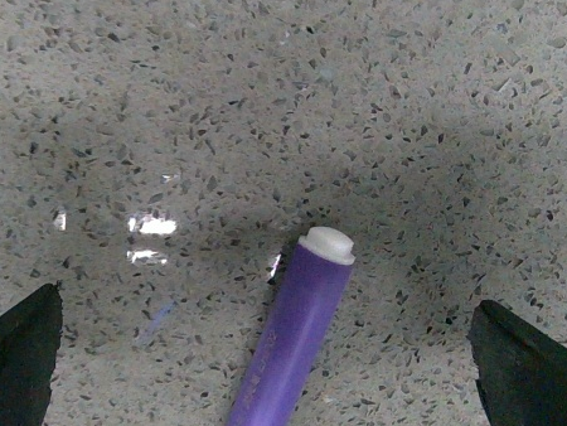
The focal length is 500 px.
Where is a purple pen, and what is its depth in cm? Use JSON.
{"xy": [319, 270], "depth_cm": 12.2}
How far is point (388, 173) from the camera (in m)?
0.132
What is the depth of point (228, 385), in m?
0.142
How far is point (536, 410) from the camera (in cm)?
8.1
